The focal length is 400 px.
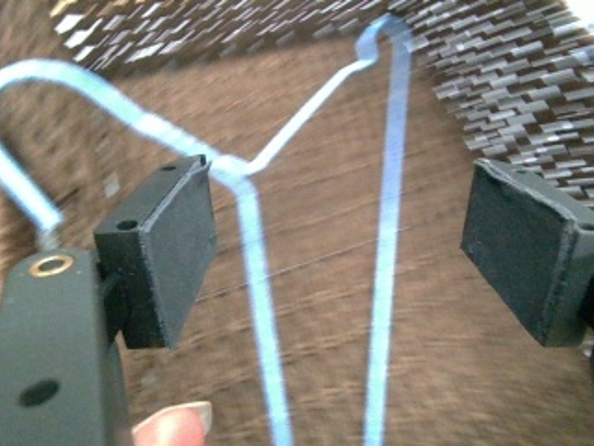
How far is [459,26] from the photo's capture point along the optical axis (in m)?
0.268

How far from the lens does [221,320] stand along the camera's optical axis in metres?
0.226

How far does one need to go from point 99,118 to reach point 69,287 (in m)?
0.237

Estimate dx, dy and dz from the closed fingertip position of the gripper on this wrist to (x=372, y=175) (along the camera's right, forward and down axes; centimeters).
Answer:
(4.1, 16.8, -2.8)

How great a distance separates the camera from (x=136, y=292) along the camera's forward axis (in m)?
0.083

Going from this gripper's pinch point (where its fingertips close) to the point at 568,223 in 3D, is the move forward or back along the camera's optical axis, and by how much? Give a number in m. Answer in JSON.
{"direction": "back", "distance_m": 0.031}

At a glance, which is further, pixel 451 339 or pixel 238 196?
pixel 238 196

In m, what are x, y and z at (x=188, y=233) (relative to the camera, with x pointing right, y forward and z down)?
(-0.027, 0.100, 0.002)

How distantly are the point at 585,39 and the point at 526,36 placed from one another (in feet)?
0.123

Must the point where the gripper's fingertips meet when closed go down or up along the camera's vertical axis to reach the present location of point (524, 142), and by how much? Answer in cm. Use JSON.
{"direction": "up", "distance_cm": 4.5}

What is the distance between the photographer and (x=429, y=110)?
0.306 metres

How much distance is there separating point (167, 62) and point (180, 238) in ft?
0.811

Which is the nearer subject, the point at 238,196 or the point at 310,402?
the point at 310,402

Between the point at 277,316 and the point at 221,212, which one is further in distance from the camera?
the point at 221,212

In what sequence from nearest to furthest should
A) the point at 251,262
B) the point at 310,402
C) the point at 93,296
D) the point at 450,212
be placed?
1. the point at 93,296
2. the point at 310,402
3. the point at 251,262
4. the point at 450,212

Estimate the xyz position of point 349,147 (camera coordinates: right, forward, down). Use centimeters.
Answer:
(3.8, 28.3, -5.3)

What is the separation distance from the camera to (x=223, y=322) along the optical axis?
22.5 cm

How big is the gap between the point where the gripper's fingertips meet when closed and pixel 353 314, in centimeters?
14.0

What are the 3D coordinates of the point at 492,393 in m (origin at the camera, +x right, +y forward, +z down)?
(0.109, 0.218, 0.095)

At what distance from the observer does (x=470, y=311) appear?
23.8cm

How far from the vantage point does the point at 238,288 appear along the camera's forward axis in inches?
9.22

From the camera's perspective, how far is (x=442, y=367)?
22.2 centimetres

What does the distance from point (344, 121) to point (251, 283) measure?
13.7cm

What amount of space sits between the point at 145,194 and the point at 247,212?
16.2 centimetres

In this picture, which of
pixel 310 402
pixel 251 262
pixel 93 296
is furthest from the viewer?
pixel 251 262

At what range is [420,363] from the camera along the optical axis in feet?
0.731

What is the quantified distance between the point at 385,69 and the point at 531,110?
12.7 cm
